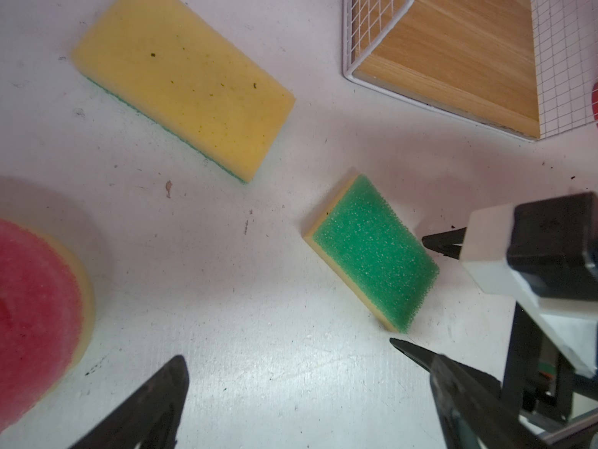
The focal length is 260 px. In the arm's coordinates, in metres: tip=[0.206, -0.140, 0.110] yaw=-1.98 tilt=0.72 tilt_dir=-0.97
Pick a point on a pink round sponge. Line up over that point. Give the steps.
Pink round sponge: at (6, 318)
Where the gripper would land: (250, 318)
Offset right in the picture ≈ -0.112 m
Offset up in the picture ≈ 0.015 m
Picture right, in the arm's axes = (cos(yaw), sin(yaw)) = (cos(-1.98), sin(-1.98)) = (-0.398, -0.917)
Picture up, in the arm's axes = (-sin(yaw), cos(yaw)) = (0.917, -0.398)
Move = offset right × picture right + offset up × picture up = -0.112 × (-0.398, -0.917) + 0.015 × (0.917, -0.398) = (0.058, 0.097) m
New position = tip + move = (0.206, -0.140) + (0.058, 0.097) = (0.264, -0.043) m
Length of the move = √(0.058² + 0.097²) = 0.113 m
Lined up to begin with (within 0.02 m)? 0.113 ≥ 0.02, so no
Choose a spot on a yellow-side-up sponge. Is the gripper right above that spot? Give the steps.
Yellow-side-up sponge: at (185, 87)
Where the gripper would land: (250, 318)
Offset right in the picture ≈ -0.049 m
Offset up in the picture ≈ 0.139 m
Picture right, in the arm's axes = (cos(yaw), sin(yaw)) = (cos(-1.98), sin(-1.98)) = (-0.398, -0.917)
Picture up, in the arm's axes = (-sin(yaw), cos(yaw)) = (0.917, -0.398)
Move = offset right × picture right + offset up × picture up = -0.049 × (-0.398, -0.917) + 0.139 × (0.917, -0.398) = (0.147, -0.010) m
New position = tip + move = (0.206, -0.140) + (0.147, -0.010) = (0.353, -0.150) m
Length of the move = √(0.147² + (-0.010)²) = 0.147 m
Lined up (within 0.02 m)? 0.147 ≥ 0.02, so no
